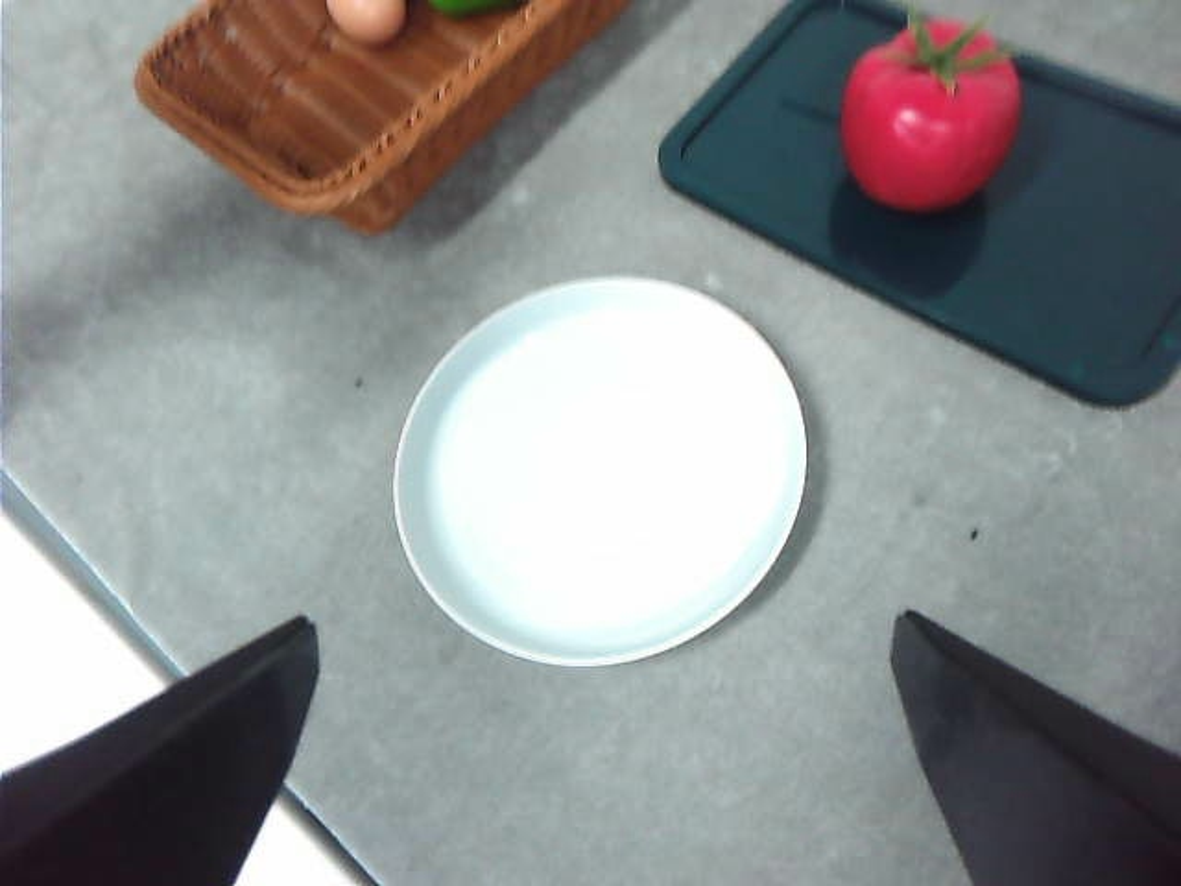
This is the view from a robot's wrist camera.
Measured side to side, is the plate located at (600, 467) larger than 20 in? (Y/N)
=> N
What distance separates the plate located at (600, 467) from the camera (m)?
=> 0.384
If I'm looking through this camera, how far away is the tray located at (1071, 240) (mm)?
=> 389
